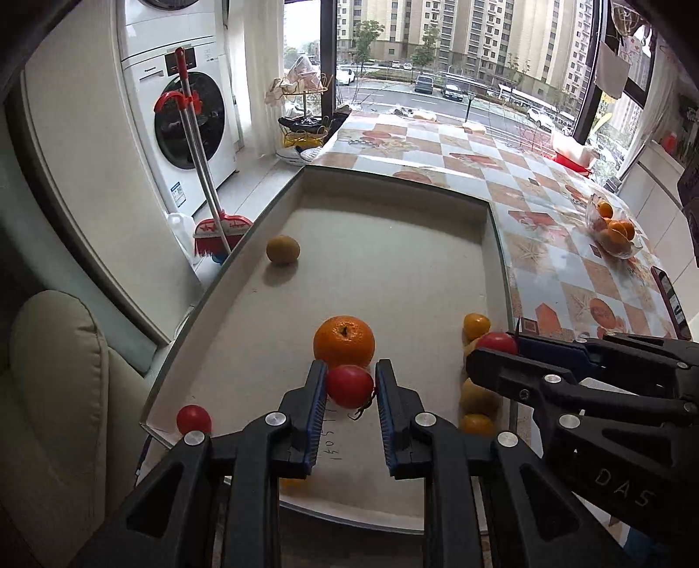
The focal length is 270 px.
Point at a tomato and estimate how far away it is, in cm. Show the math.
Pixel: (350, 386)
Opposite edges: (350, 364), (350, 410)
Size in the image = 410 - 364 = 46 px
Real size ≈ 2.0 cm
Distance = focal length × real size / size in the image = 270 × 2.0 / 46 = 11.7 cm
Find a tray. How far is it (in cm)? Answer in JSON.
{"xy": [393, 184], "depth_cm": 26.6}
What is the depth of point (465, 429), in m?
0.135
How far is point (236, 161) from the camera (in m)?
1.364
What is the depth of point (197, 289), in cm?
89.0
